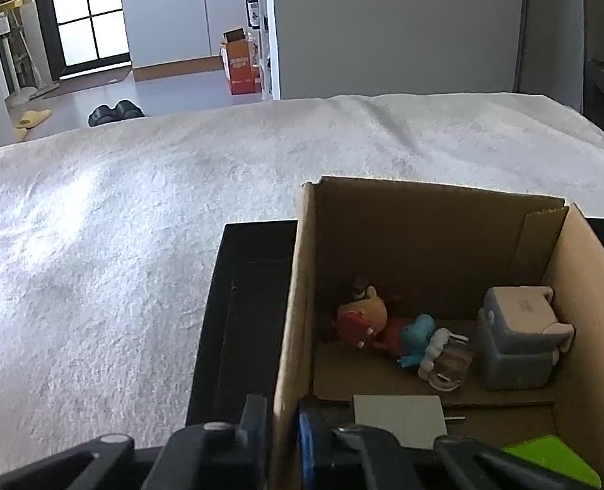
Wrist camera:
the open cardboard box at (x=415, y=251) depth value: 0.259 meters
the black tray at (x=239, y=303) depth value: 0.307 meters
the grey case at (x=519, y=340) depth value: 0.217 meters
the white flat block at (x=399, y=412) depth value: 0.214 meters
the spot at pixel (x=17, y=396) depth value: 0.248 meters
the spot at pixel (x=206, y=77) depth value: 2.480 meters
